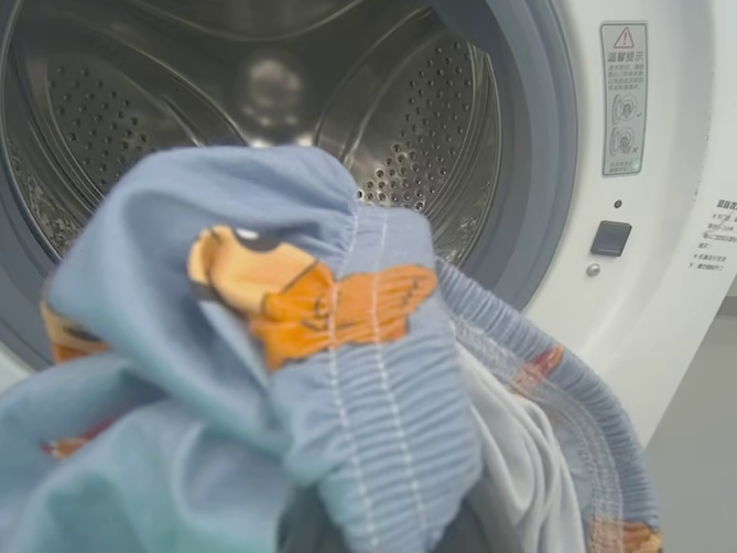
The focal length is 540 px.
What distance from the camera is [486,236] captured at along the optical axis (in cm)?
33.1

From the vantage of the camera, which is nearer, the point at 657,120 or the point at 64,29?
the point at 657,120

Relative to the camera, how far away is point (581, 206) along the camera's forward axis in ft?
0.988

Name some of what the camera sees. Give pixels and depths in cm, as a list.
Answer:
- drum (242, 87): 54.1 cm

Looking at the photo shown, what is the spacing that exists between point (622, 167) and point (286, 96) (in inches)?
14.16

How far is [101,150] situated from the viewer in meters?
0.529

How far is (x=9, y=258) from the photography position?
0.887ft

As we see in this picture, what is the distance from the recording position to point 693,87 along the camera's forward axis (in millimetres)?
265

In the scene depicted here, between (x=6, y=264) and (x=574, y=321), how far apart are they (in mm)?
311

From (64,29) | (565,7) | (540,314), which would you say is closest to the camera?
(565,7)

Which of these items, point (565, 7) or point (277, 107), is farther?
point (277, 107)

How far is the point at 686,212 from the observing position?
0.296 m

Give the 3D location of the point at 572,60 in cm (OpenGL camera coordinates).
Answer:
(9.9, 10.5, -25.9)

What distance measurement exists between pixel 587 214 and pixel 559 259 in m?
0.032

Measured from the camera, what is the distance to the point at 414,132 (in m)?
0.576

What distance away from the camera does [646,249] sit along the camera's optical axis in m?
0.318

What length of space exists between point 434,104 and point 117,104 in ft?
0.979

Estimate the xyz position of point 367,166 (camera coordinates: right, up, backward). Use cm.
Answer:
(-0.1, 11.8, -59.3)
